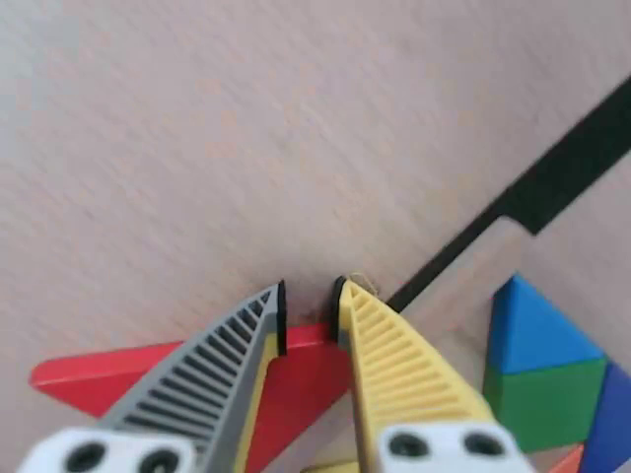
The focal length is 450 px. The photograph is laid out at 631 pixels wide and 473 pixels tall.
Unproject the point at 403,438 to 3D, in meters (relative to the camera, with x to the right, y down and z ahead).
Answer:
(0.016, 0.033, 0.073)

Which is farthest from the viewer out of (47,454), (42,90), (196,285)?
(196,285)

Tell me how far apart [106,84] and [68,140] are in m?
0.015

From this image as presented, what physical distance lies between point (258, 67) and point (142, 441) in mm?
77

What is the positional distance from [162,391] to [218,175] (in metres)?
0.049

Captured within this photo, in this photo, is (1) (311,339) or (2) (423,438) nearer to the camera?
(2) (423,438)

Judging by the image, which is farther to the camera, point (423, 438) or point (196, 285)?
point (196, 285)

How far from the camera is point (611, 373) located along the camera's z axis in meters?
0.144

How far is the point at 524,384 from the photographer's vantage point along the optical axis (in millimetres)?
138

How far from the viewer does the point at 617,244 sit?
5.21 inches

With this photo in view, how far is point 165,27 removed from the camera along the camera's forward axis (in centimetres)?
9.5

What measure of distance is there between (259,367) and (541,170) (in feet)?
0.291

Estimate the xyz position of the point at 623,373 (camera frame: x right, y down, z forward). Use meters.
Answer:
(0.104, 0.047, 0.146)

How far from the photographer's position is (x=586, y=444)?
6.08 inches

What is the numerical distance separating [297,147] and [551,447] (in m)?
0.132

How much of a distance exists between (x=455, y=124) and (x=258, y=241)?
5.7 centimetres

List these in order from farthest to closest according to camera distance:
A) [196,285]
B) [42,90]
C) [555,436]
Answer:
[555,436] → [196,285] → [42,90]

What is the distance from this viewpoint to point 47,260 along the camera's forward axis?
0.107m

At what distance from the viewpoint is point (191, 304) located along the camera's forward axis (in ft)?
0.386

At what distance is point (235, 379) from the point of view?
0.297 ft

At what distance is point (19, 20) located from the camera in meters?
0.090

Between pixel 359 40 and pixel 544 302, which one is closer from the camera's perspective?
pixel 359 40

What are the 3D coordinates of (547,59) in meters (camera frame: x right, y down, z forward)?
(0.059, -0.042, 0.110)
